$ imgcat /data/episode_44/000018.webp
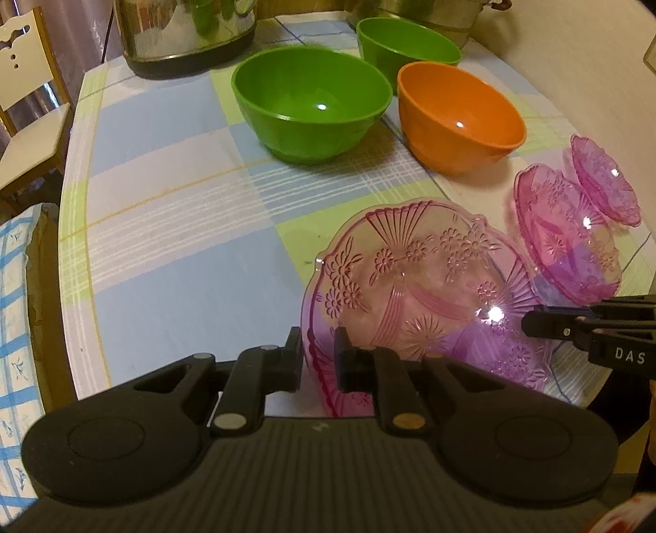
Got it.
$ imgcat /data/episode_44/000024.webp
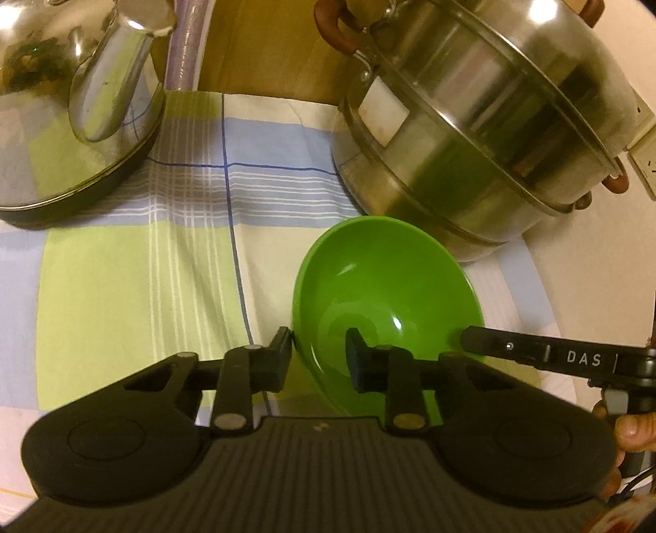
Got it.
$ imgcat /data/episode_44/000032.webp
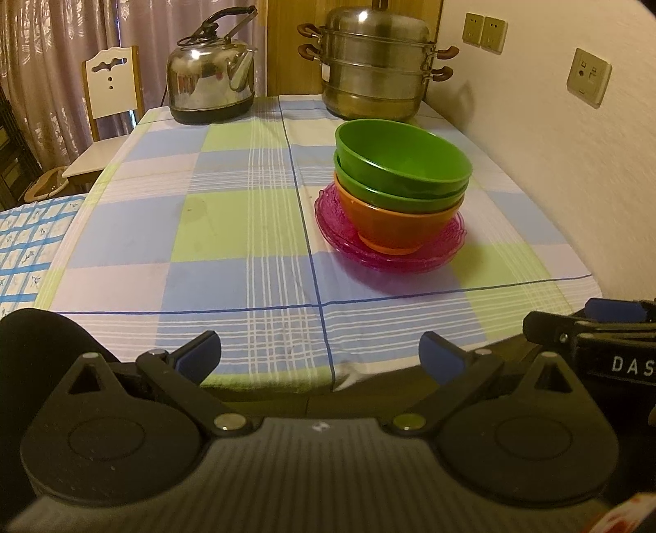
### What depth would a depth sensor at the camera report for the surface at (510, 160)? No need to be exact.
57 cm

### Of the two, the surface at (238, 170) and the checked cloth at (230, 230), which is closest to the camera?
the checked cloth at (230, 230)

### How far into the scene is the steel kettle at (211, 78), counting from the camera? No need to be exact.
57 cm

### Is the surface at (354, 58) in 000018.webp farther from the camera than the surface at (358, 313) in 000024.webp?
yes

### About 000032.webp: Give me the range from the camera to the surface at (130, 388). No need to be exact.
8 cm

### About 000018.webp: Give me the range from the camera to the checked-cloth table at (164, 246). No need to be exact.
24 cm

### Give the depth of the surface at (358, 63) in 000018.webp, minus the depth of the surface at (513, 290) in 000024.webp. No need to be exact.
-9 cm

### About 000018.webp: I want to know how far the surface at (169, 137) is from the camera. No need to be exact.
30 cm

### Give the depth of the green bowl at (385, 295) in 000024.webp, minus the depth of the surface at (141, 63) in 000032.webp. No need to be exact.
-100 cm

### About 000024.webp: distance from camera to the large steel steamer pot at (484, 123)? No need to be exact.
17 cm

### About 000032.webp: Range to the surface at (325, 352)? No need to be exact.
30 cm

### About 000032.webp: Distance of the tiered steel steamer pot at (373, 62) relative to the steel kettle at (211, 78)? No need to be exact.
36 cm

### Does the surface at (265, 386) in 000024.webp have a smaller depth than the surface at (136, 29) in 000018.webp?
yes

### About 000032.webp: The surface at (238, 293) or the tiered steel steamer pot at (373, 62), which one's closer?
the surface at (238, 293)

